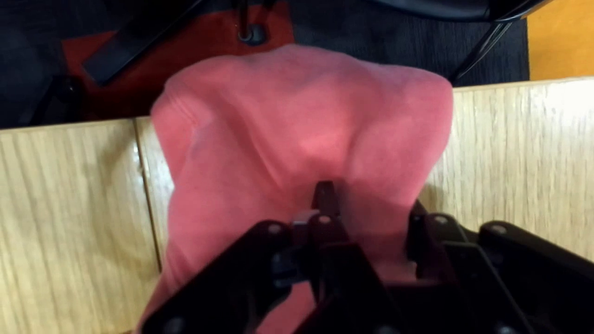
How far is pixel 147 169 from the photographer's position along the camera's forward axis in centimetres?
16.9

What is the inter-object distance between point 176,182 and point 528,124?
0.590 feet

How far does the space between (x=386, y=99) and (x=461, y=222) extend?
0.081 m

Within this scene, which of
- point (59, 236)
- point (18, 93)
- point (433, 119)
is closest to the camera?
point (433, 119)

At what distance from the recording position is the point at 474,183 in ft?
0.589

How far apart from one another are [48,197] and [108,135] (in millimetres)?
46

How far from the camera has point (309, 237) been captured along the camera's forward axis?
120 mm

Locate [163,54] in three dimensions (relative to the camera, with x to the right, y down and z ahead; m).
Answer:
(-0.349, -0.291, 0.874)

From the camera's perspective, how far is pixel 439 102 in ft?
0.504

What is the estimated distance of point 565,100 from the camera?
17.5cm

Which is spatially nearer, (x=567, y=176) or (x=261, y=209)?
(x=261, y=209)

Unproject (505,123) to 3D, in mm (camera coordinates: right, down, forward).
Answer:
(106, -23, 176)

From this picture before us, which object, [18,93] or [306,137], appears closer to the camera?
[306,137]

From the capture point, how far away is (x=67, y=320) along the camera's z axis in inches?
7.25

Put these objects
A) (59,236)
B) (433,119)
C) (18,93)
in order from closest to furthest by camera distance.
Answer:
(433,119), (59,236), (18,93)

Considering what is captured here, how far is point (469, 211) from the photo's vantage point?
0.591 feet

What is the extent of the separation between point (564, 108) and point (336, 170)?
12.6 centimetres

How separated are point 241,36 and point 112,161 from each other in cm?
75.7

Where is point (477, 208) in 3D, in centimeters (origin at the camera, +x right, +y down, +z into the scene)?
(9.4, 2.2, 18.1)

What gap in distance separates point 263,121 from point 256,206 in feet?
0.129

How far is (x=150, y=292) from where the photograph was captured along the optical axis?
0.181 meters

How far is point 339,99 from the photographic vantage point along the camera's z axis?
0.157 m

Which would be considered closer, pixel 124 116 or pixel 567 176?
pixel 567 176
